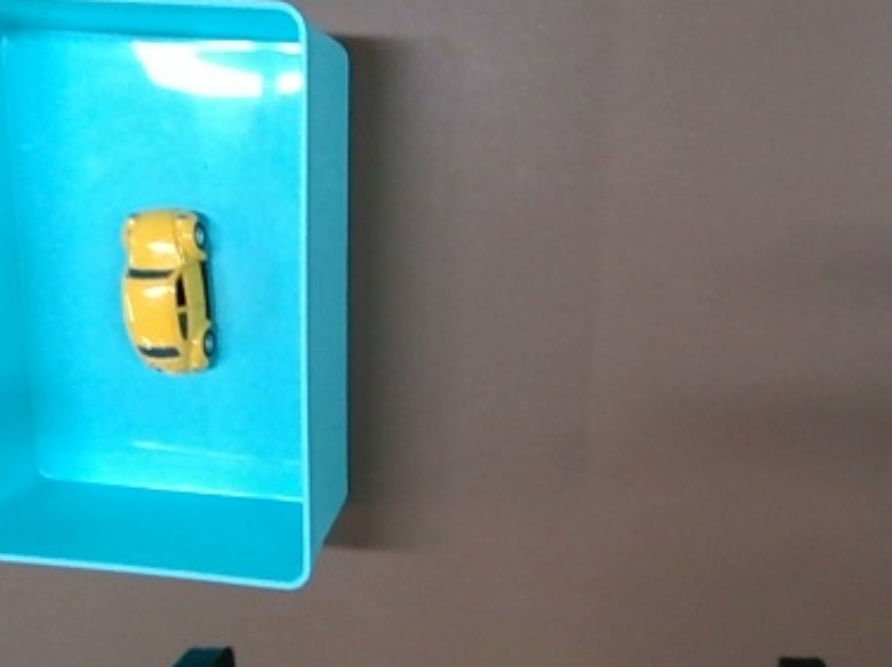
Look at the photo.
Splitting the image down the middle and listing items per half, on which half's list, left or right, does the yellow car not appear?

right

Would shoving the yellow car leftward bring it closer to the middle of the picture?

no

